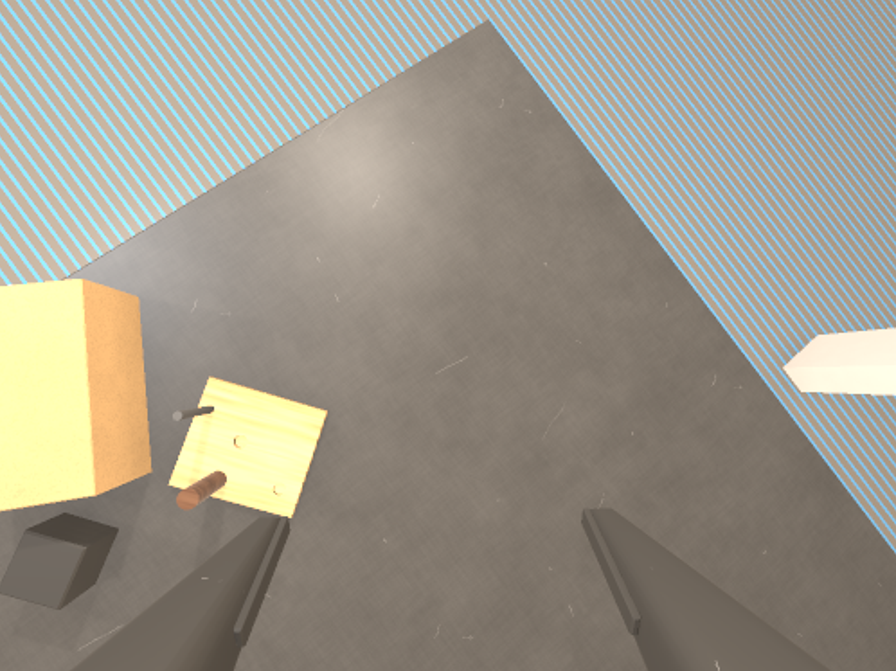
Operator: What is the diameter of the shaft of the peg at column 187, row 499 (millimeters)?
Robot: approx. 14mm
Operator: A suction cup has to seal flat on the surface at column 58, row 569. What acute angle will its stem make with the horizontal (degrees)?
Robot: approx. 90°
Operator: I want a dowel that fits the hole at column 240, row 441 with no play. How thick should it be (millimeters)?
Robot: approx. 11mm
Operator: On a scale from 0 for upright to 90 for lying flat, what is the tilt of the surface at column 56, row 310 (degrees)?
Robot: approx. 90°
